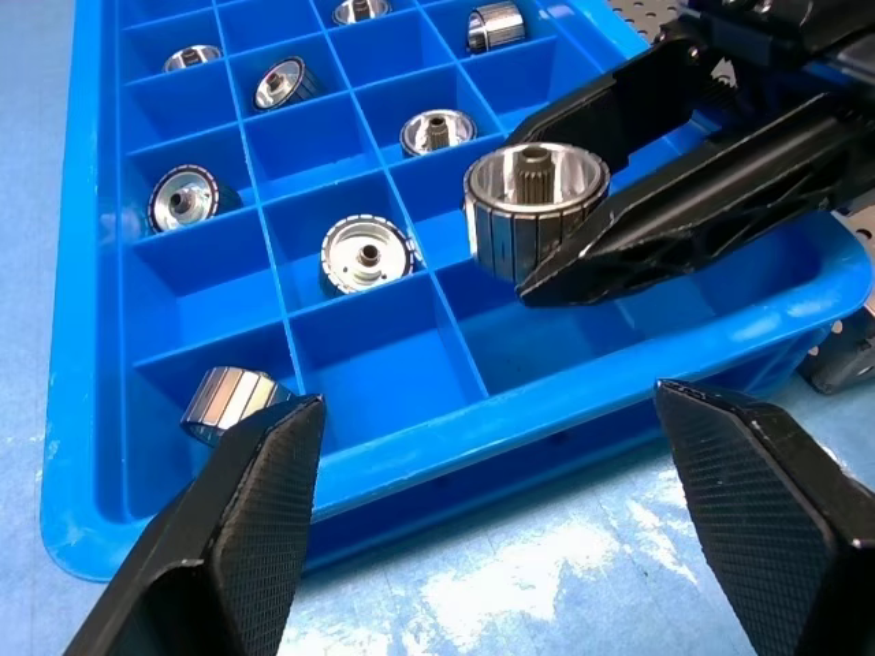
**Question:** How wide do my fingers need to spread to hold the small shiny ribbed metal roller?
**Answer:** 40 mm

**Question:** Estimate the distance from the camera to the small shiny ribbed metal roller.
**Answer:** 138 mm

